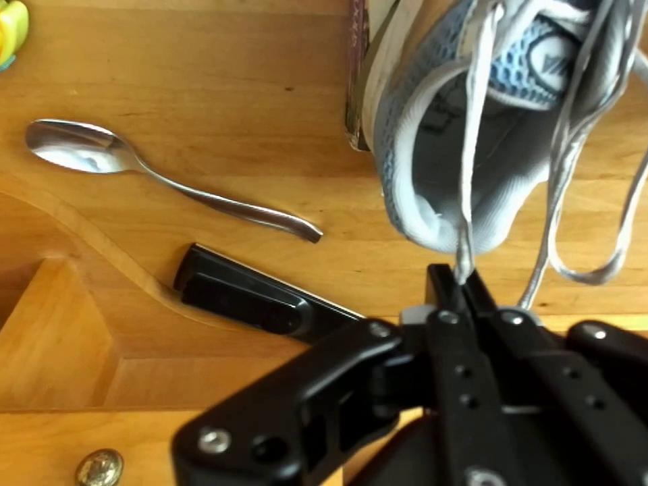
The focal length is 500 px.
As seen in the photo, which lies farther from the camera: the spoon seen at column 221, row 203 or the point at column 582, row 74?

The spoon seen at column 221, row 203.

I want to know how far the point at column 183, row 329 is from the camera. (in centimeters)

~46.4 centimeters.

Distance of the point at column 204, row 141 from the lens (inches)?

~13.7 inches.

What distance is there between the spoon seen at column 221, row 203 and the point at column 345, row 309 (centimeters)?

~14.6 centimeters.

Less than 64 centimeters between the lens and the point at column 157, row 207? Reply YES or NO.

YES.

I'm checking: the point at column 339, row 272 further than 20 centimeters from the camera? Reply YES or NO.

YES.

